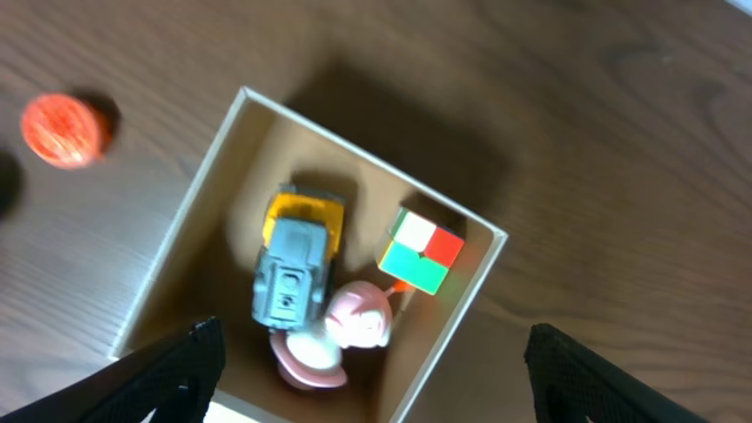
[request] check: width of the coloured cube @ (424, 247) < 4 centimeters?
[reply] Nope
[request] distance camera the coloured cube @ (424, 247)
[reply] Roughly 288 millimeters
